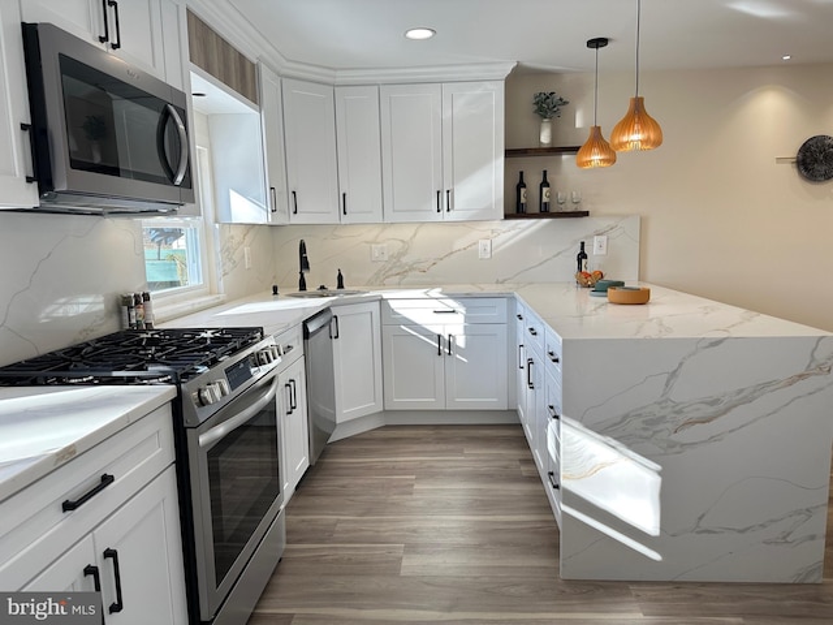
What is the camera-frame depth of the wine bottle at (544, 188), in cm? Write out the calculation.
Edges: (545, 169), (544, 213)
Physical size across the line of sight ≈ 31.2 cm
Size in pixels = √((545 − 544)² + (213 − 169)²) = 44 px
Focal length ≈ 560 px
Distance from the camera = focal length × physical size ÷ size in pixels = 560 × 31.2 ÷ 44 = 397.1 cm
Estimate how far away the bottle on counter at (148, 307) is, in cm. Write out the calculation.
Edges: (146, 291), (149, 329)
Physical size across the line of sight ≈ 16.2 cm
Size in pixels = √((149 − 146)² + (329 − 291)²) = 38 px
Distance from the camera = focal length × physical size ÷ size in pixels = 560 × 16.2 ÷ 38 = 238.7 cm
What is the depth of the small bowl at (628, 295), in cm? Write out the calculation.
Edges: (607, 295), (650, 295)
Physical size across the line of sight ≈ 21.7 cm
Size in pixels = 650 − 607 = 43 px
Distance from the camera = focal length × physical size ÷ size in pixels = 560 × 21.7 ÷ 43 = 282.6 cm
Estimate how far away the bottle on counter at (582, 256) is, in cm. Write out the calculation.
Edges: (583, 240), (581, 272)
Physical size across the line of sight ≈ 23.2 cm
Size in pixels = √((583 − 581)² + (272 − 240)²) = 32 px
Distance from the camera = focal length × physical size ÷ size in pixels = 560 × 23.2 ÷ 32 = 406.0 cm
